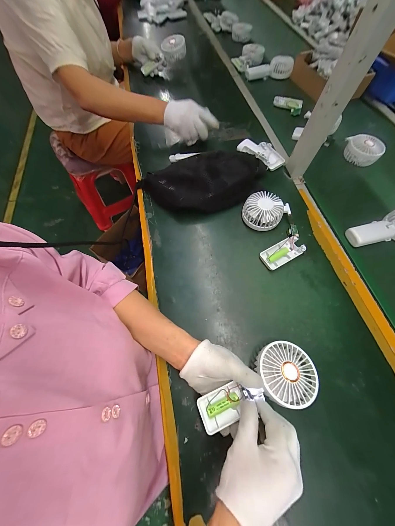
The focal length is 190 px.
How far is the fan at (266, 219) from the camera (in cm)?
41.7
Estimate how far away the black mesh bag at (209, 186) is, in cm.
45.9
